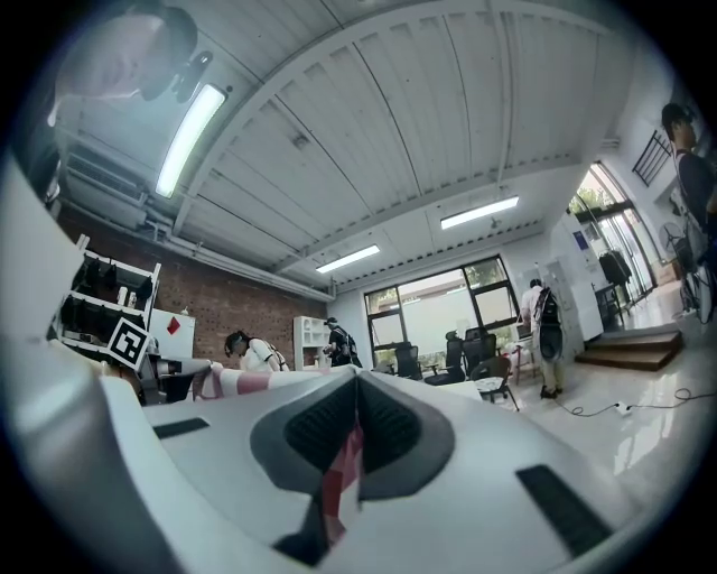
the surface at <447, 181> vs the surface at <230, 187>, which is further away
surface at <447, 181>
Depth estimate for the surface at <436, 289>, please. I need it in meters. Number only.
3.9
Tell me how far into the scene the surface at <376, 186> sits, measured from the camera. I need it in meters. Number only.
1.9
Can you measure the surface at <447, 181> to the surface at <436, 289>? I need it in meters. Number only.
2.6
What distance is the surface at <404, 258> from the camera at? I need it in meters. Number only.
3.8
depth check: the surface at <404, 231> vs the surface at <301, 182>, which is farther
surface at <404, 231>
